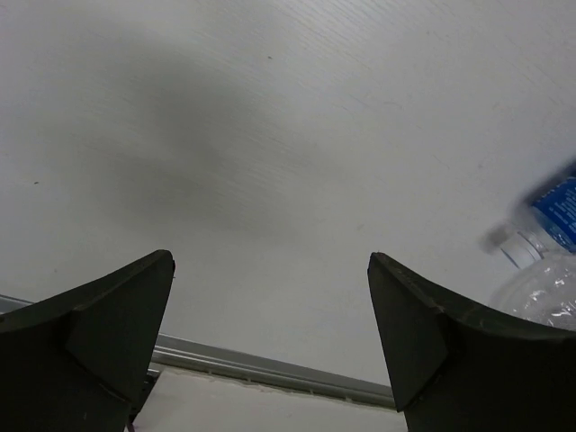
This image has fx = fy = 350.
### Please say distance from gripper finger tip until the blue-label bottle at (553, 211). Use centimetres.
I estimate 30.0 centimetres.

